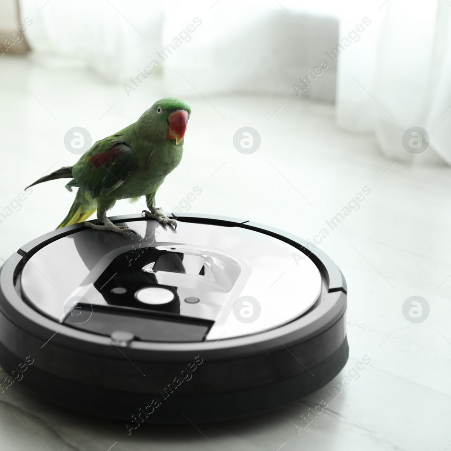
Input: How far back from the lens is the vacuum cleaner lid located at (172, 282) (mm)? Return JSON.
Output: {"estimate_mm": 1043}
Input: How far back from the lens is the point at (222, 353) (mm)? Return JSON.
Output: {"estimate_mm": 924}
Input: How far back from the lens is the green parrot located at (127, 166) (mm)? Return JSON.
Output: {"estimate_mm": 1091}
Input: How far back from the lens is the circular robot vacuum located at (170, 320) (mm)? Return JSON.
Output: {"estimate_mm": 977}
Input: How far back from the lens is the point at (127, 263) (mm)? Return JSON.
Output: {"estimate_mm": 1075}
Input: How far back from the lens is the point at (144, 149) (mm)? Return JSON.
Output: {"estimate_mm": 1088}
